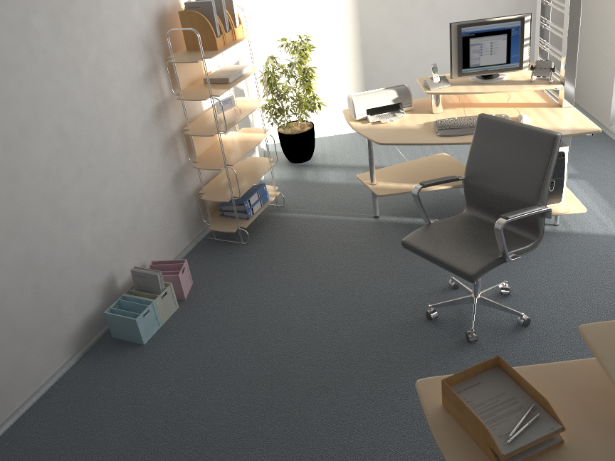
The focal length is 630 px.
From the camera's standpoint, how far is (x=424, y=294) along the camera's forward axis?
12.6 feet

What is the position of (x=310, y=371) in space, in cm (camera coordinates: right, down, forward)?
(2, 75, 339)

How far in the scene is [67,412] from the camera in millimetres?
3355

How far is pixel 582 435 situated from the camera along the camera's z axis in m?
1.96

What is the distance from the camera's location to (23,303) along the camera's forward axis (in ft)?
10.9

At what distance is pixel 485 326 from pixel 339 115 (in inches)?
122

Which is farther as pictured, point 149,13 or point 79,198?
point 149,13

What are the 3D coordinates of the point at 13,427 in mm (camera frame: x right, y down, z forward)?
(-1546, 1037, 3305)

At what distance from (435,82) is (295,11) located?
6.04ft

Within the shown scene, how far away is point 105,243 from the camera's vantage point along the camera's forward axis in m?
3.84

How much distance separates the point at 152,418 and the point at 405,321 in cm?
148

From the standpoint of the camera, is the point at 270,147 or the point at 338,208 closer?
the point at 338,208

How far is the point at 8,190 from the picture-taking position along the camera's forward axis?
124 inches

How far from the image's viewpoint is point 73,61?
3.44 meters

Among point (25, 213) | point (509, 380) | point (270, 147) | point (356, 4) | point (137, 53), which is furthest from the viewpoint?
point (270, 147)

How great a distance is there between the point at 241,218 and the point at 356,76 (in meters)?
2.06

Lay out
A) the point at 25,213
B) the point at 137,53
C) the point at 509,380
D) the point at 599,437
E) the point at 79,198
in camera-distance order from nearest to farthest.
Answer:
the point at 599,437, the point at 509,380, the point at 25,213, the point at 79,198, the point at 137,53

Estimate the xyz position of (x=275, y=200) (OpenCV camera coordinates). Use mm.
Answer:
(-258, -241, 5121)

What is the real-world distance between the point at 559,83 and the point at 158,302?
290 cm

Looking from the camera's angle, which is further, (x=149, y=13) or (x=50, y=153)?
(x=149, y=13)

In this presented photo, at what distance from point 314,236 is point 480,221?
1.38 metres

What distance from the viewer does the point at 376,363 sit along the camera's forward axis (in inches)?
133

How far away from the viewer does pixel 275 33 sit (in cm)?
565
